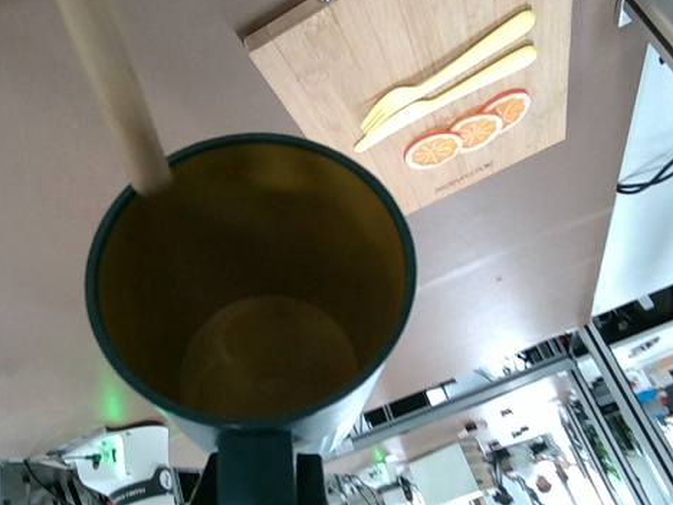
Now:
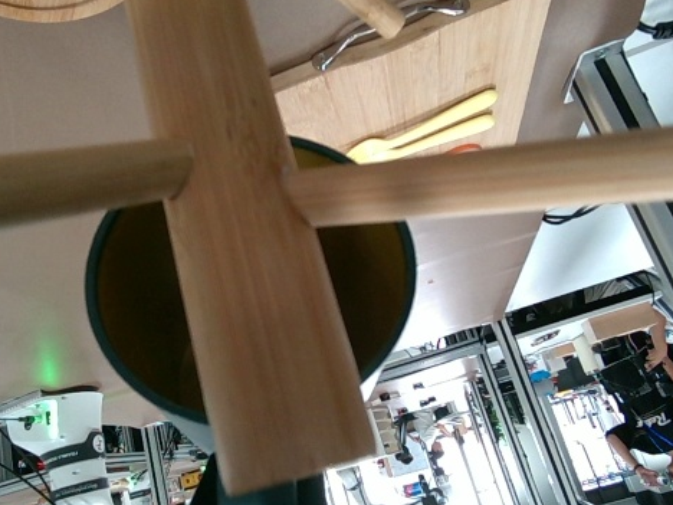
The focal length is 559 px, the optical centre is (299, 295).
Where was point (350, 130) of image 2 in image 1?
[372, 78]
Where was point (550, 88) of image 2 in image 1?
[599, 7]
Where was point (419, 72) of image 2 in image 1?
out of view
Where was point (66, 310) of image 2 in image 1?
hidden
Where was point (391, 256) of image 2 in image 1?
moved
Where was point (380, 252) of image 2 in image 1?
moved
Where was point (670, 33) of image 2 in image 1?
out of view
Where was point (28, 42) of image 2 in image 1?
out of view
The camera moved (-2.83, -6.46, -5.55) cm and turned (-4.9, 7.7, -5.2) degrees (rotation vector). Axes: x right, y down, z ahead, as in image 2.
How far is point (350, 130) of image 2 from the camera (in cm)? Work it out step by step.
Match in image 1: (372, 78)
Lens distortion: small
With the camera's turn undone = (372, 78) rotated by (4.9, -7.7, 5.2) degrees = (320, 28)
Parallax in y = 28 - 130 = -102 px
Pixels from centre = 28 - 295 = -267 px
Depth = (focal length * move down - pixels from centre * move ahead) / parallax = (559 * (-6.46) - (-267) * (-5.55)) / (-102) = (-3611.14 - 1481.85) / (-102) = -5092.99 / (-102) = 49.9 cm
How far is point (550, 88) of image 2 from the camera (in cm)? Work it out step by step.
Match in image 1: (599, 7)
Lens distortion: small
With the camera's turn undone = (599, 7) rotated by (4.9, -7.7, 5.2) degrees = (545, -10)
Parallax in y = -10 - 88 = -98 px
Pixels from centre = -10 - 295 = -305 px
Depth = (focal length * move down - pixels from centre * move ahead) / parallax = (559 * (-6.46) - (-305) * (-5.55)) / (-98) = (-3611.14 - 1692.75) / (-98) = -5303.89 / (-98) = 54.1 cm
